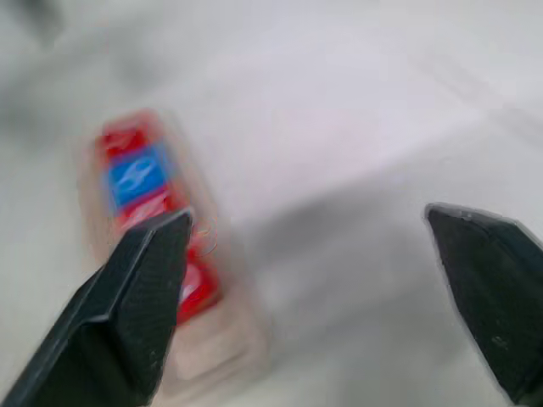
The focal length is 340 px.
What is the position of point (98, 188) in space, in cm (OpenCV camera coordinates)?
(-9.5, -0.8, 18.7)

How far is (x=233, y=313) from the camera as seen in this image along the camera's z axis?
14.1cm

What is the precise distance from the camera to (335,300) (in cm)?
13.9

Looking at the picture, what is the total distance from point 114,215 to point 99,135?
0.068 meters

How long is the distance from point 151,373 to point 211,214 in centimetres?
11.0

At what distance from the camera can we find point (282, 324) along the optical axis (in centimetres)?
13.8

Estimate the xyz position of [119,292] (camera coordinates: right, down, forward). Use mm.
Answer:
(-27, 16, 60)

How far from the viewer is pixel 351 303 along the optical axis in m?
0.135

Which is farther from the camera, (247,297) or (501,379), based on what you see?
(247,297)

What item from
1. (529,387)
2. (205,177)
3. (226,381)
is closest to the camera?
(529,387)

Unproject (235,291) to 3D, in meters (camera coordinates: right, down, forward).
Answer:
(-0.014, 0.039, 0.148)

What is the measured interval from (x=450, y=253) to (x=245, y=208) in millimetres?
107

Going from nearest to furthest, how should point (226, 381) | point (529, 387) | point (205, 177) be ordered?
point (529, 387) < point (226, 381) < point (205, 177)

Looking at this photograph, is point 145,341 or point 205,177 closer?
point 145,341

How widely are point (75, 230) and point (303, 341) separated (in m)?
0.128

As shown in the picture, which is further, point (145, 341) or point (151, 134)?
point (151, 134)

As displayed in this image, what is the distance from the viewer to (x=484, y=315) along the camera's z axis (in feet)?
0.244

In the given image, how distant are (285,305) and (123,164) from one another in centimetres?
12.1

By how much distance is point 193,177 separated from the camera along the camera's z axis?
0.191 metres

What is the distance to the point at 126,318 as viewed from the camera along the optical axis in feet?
0.199

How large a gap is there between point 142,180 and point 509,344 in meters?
0.171

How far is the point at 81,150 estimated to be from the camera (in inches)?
8.17

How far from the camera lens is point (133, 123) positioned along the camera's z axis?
0.707ft
